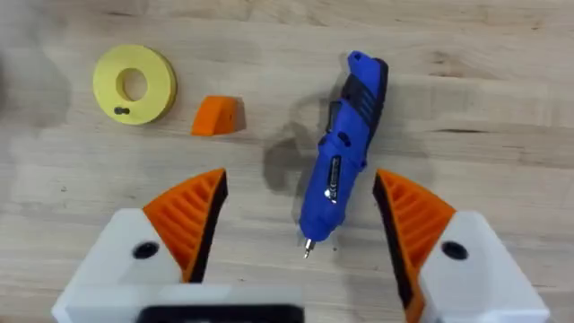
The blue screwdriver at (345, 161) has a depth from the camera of 13.4 in.
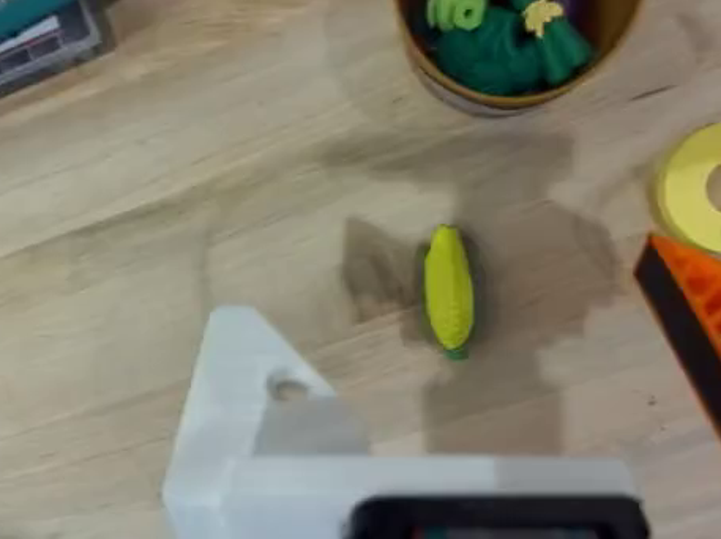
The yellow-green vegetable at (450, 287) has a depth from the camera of 15.8 in.
